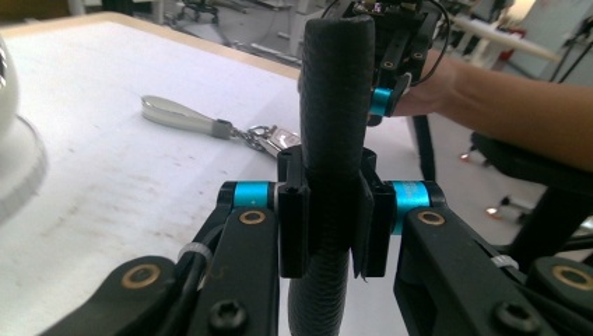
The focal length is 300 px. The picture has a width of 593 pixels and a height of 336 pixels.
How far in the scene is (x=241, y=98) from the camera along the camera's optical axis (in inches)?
14.85

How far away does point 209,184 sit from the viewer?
24.1 centimetres

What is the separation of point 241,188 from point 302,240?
0.024 m

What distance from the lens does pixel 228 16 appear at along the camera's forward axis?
10.773 feet

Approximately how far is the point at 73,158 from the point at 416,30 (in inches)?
10.48

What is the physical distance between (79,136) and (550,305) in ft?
0.983

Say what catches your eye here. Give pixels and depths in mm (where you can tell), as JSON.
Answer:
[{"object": "key ring", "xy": [182, 116]}, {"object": "wallet", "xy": [336, 105], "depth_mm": 84}]

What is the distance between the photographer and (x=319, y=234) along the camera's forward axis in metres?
0.096

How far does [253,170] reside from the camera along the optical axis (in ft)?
0.886

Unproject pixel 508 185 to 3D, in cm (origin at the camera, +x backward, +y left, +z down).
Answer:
(-189.2, -132.9, 11.0)

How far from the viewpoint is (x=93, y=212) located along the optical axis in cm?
19.4

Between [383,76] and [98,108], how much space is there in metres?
0.260

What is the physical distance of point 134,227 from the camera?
0.631ft

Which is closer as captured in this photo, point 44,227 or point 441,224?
point 441,224

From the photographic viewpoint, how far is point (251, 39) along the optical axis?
2.765 metres

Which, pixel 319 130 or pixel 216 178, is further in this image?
pixel 216 178

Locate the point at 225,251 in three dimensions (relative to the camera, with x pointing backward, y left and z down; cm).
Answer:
(-6.3, 1.5, 1.7)

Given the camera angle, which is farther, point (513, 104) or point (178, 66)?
point (178, 66)
